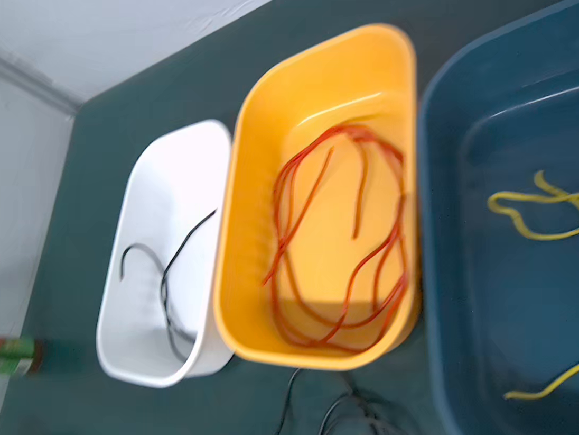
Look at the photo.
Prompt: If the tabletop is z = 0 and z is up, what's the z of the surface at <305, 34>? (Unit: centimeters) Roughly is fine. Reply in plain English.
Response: Measured up from the tabletop, the surface at <305, 34> is at 0 centimeters.

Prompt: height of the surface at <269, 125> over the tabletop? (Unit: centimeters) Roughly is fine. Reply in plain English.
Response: Relative to the tabletop, the height of the surface at <269, 125> is 3 centimeters.

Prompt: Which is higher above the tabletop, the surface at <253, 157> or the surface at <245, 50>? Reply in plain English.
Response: Of the surface at <253, 157> and the surface at <245, 50>, the surface at <253, 157> is higher.

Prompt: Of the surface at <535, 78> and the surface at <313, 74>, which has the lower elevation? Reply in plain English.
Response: The one that's lower is the surface at <535, 78>.

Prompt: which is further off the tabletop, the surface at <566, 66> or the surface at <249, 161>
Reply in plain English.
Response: The one that's higher is the surface at <249, 161>.

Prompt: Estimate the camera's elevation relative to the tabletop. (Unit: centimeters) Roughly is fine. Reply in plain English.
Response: The camera is 28 centimeters above the tabletop.

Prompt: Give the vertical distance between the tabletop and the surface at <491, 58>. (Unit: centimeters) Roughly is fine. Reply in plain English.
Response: Measured up from the tabletop, the surface at <491, 58> is at 5 centimeters.

